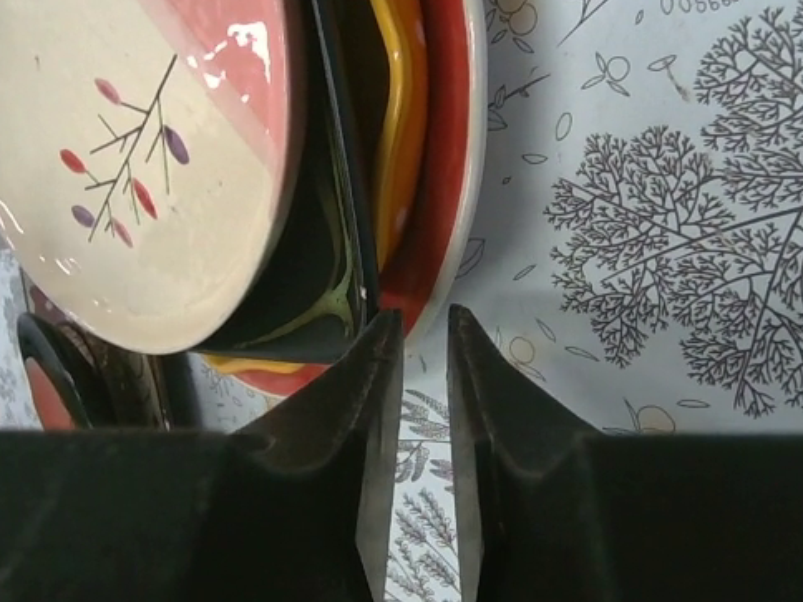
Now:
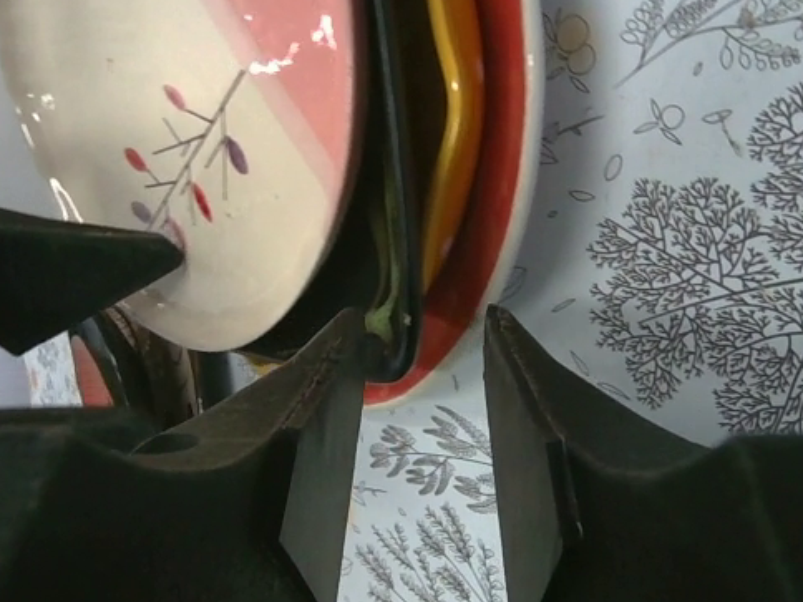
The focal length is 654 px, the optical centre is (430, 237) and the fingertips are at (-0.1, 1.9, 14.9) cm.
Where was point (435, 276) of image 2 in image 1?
[390, 254]
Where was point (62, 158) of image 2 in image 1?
out of view
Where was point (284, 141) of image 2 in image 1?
[223, 126]
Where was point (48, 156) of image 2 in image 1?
out of view
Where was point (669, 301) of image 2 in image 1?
[629, 255]
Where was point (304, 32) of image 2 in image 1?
[235, 10]
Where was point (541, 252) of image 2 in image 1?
[498, 220]
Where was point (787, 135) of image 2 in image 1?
[732, 74]
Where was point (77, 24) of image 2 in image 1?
[0, 23]
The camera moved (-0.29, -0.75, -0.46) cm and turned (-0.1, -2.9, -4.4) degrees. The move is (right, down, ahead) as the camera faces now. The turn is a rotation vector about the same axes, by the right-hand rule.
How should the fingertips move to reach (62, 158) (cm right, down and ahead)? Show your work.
Same point in image 1: out of view, so can't triangulate
Estimated depth ~ 26.2 cm
Right of the camera ~ -14.9 cm
Down from the camera ~ -3.2 cm
Offset = (right, down, depth) - fingertips = (-14.9, -3.2, 26.2) - (-0.1, 1.9, 14.9) = (-14.8, -5.1, 11.3) cm
Between the fingers? no
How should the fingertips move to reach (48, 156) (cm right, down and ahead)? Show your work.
Same point in image 1: out of view, so can't triangulate
Estimated depth ~ 26.8 cm
Right of the camera ~ -15.8 cm
Down from the camera ~ -3.4 cm
Offset = (right, down, depth) - fingertips = (-15.8, -3.4, 26.8) - (-0.1, 1.9, 14.9) = (-15.7, -5.3, 11.9) cm
Between the fingers? no
